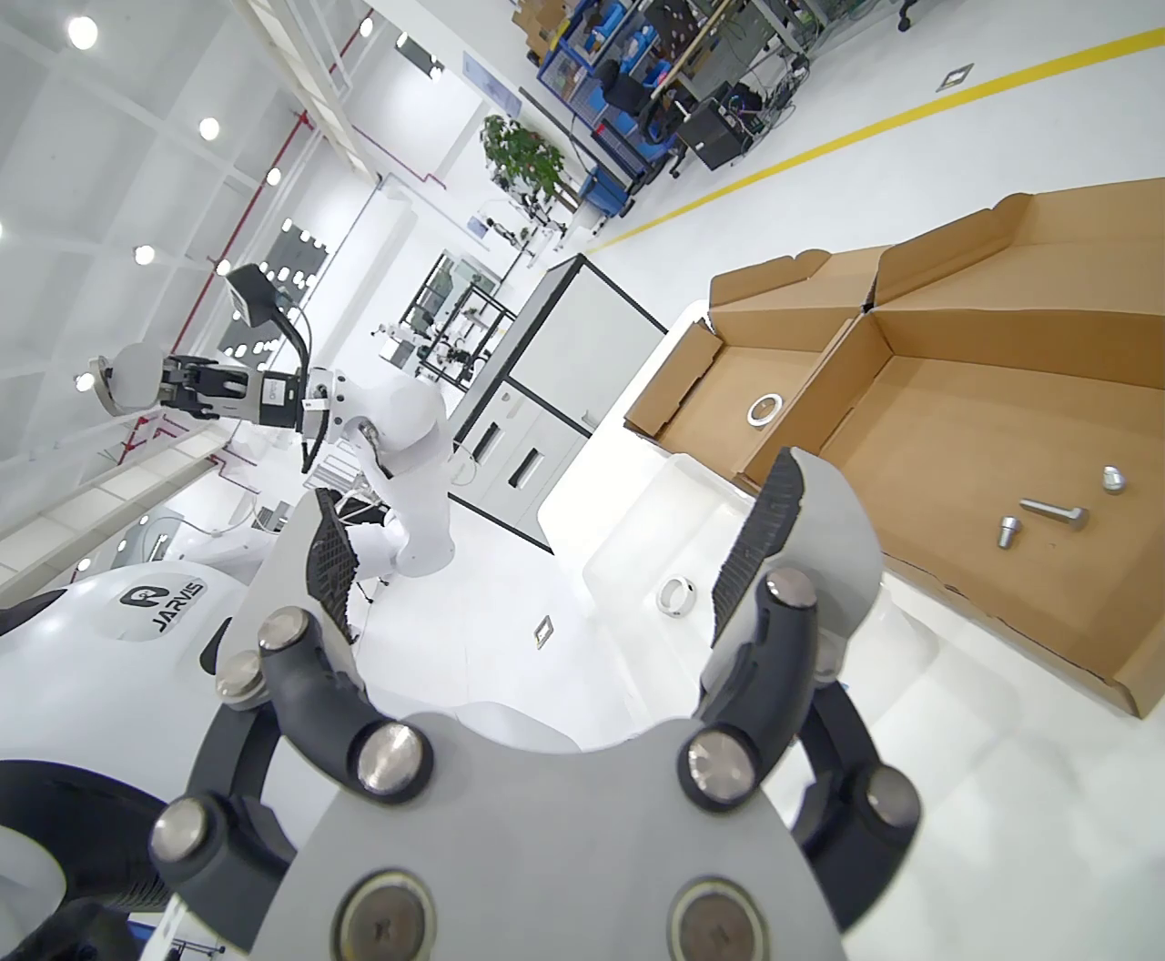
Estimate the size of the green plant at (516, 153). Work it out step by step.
Real size ≈ 98.6 cm
Endpoints: (481, 133), (559, 178)
Size in the image = √((559 - 481)² + (178 - 133)²) = 90 px
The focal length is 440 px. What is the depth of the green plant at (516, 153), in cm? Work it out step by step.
Depth = focal length · real size / size in the image = 440 · 98.6 / 90 = 482.0 cm
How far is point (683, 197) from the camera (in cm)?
394.7
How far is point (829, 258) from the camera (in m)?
0.753
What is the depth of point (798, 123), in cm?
273.4
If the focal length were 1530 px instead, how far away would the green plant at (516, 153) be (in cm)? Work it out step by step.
Depth = focal length · real size / size in the image = 1530 · 98.6 / 90 = 1676.2 cm
